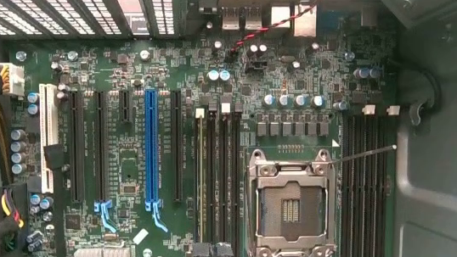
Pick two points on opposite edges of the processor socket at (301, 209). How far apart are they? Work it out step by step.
Actual span ≈ 7.7 cm
Edges: (245, 209), (334, 209)
Span in the image = 334 − 245 = 89 px
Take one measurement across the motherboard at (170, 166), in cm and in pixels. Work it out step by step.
Actual span ≈ 31.8 cm
Edges: (14, 171), (393, 161)
Span in the image = √((393 − 14)² + (171 − 161)²) = 379 px
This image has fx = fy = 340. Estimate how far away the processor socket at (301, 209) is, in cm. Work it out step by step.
Distance = focal length × actual span / span in the image = 340 × 7.7 / 89 = 29.4 cm
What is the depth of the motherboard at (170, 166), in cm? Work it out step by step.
Distance = focal length × actual span / span in the image = 340 × 31.8 / 379 = 28.5 cm
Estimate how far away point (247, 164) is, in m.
0.281
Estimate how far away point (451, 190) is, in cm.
23.4
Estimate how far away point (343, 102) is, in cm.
27.7
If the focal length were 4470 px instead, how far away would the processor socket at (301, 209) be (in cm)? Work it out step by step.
Distance = focal length × actual span / span in the image = 4470 × 7.7 / 89 = 386.7 cm
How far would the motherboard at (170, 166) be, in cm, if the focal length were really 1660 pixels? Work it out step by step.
Distance = focal length × actual span / span in the image = 1660 × 31.8 / 379 = 139.3 cm
